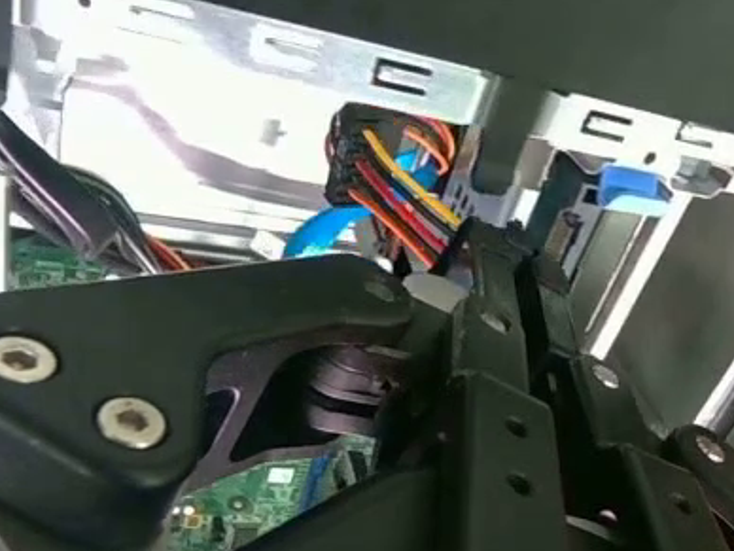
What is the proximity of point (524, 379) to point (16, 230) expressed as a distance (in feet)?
0.884

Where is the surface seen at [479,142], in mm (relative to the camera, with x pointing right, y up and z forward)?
(24, 28, 158)

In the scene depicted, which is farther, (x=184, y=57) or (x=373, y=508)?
(x=184, y=57)

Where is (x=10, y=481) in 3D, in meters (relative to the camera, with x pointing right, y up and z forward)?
(-0.031, -0.018, 0.068)

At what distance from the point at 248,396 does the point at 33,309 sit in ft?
0.094

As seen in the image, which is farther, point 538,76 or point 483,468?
point 538,76

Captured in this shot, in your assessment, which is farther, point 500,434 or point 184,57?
point 184,57

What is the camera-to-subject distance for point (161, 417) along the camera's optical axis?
0.243 ft

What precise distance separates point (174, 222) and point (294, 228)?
0.052m

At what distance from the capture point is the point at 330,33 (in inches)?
5.38

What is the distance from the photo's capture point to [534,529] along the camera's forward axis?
2.90 inches

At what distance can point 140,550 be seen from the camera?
72mm

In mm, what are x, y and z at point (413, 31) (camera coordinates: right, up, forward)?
(9, 44, 138)

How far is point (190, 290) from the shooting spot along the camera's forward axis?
0.094 m

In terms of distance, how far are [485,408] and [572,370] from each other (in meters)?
0.039

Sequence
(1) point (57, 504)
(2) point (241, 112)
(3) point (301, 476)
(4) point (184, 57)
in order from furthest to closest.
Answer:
(3) point (301, 476) > (2) point (241, 112) > (4) point (184, 57) > (1) point (57, 504)

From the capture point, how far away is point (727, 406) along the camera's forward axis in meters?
0.221

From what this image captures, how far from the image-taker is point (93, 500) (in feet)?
0.221

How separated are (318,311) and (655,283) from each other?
0.218m

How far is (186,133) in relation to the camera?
1.060 feet

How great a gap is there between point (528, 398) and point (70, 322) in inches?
2.16

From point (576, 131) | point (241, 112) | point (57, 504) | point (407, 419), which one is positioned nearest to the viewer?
point (57, 504)

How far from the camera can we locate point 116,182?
330 mm
